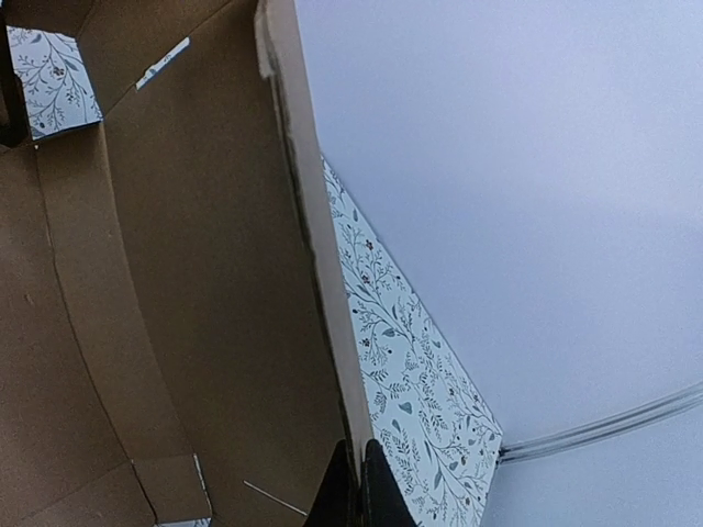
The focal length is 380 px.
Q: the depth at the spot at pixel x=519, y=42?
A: The distance between the lens and the spot at pixel x=519, y=42 is 44.1 cm.
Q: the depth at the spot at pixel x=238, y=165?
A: The distance between the lens and the spot at pixel x=238, y=165 is 12.3 cm.
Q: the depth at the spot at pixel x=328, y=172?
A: The distance between the lens and the spot at pixel x=328, y=172 is 64.3 cm.
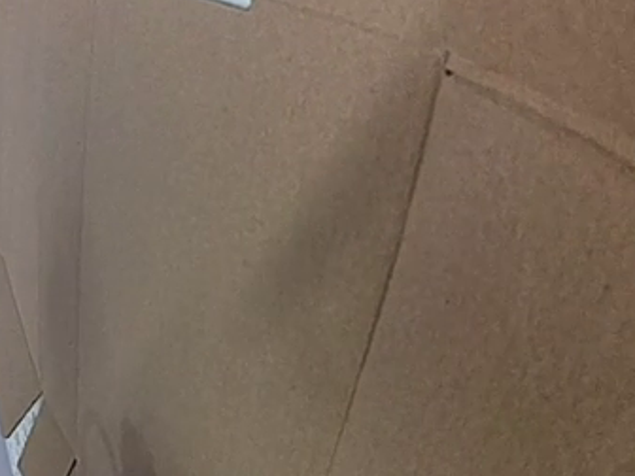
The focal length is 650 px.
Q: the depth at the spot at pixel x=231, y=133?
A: The distance between the lens and the spot at pixel x=231, y=133 is 14.4 cm.
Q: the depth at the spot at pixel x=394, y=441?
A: The distance between the lens and the spot at pixel x=394, y=441 is 10.6 cm.
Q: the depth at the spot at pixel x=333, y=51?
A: The distance between the lens and the spot at pixel x=333, y=51 is 11.1 cm.
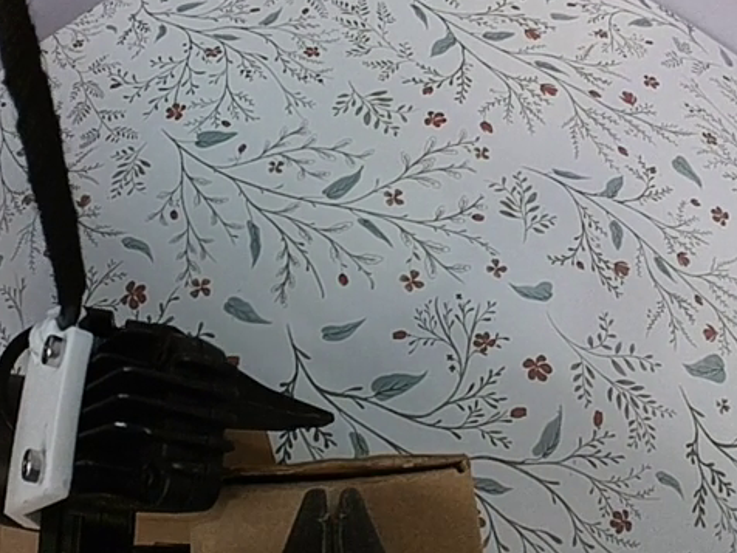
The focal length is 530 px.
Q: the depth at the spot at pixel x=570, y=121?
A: The distance between the lens and the spot at pixel x=570, y=121 is 38.3 cm.
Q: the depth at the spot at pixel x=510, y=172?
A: The distance between the lens and the spot at pixel x=510, y=172 is 36.1 cm.
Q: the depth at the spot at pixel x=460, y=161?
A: The distance between the lens and the spot at pixel x=460, y=161 is 36.5 cm.
